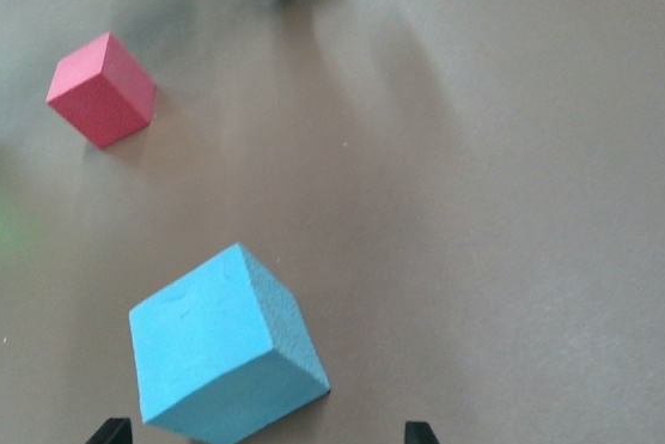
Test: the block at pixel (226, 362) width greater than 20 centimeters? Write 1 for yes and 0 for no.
0
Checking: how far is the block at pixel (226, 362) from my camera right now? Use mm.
approx. 180 millimeters
